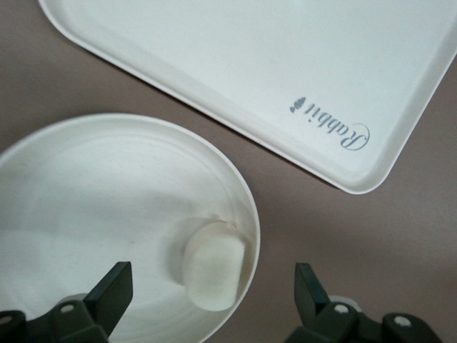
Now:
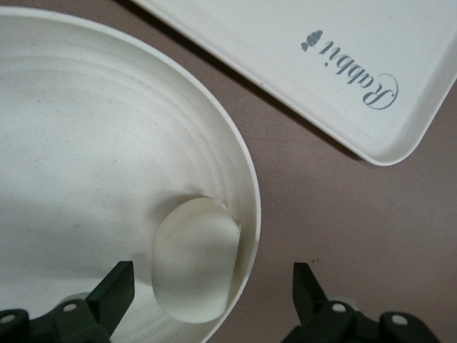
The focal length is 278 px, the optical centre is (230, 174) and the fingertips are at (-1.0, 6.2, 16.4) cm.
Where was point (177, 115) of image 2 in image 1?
[200, 165]
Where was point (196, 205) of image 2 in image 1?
[213, 227]
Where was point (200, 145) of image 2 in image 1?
[216, 184]
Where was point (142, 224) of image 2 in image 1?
[176, 240]
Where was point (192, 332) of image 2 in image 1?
[211, 319]
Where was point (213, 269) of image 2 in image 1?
[226, 273]
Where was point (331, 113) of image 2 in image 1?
[315, 156]
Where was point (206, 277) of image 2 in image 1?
[221, 278]
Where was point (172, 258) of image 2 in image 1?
[198, 264]
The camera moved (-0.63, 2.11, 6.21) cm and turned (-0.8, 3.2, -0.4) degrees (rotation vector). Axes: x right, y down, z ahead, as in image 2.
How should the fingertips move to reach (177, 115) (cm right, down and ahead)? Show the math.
Match in image 1: (200, 165)
Lens distortion: small
With the camera's turn undone = (200, 165) rotated by (0.8, -3.2, 0.4) degrees = (184, 161)
Parallax in y = 161 - 115 = 46 px
Pixels from centre = 161 - 174 = -13 px
Depth = (focal length · move down - pixels from centre · move ahead) / parallax = (278 · 2.11 - (-13) · 6.21) / 46 = (586.58 - (-80.73)) / 46 = 667.31 / 46 = 14.5 cm
Right of the camera = (x - centre x) · depth / focal length = (177 - 230) · 14.5 / 278 = -2.8 cm
Down from the camera = (y - centre y) · depth / focal length = (115 - 174) · 14.5 / 278 = -3.1 cm
Offset = (right, down, depth) - fingertips = (-2.8, -3.1, 14.5) - (-1.0, 6.2, 16.4) = (-1.8, -9.3, -1.9) cm
Between the fingers? no
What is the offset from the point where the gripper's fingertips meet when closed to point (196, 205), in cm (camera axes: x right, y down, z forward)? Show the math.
Match in image 1: (213, 227)
Lens distortion: small
With the camera's turn undone = (213, 227) rotated by (0.8, -3.2, 0.4) degrees = (197, 223)
Parallax in y = 223 - 205 = 18 px
Pixels from centre = 223 - 174 = 49 px
Depth = (focal length · move down - pixels from centre · move ahead) / parallax = (278 · 2.11 - 49 · 6.21) / 18 = (586.58 - 304.29) / 18 = 282.29 / 18 = 15.7 cm
Right of the camera = (x - centre x) · depth / focal length = (196 - 230) · 15.7 / 278 = -1.9 cm
Down from the camera = (y - centre y) · depth / focal length = (205 - 174) · 15.7 / 278 = 1.8 cm
Offset = (right, down, depth) - fingertips = (-1.9, 1.8, 15.7) - (-1.0, 6.2, 16.4) = (-0.9, -4.4, -0.7) cm
Between the fingers? no
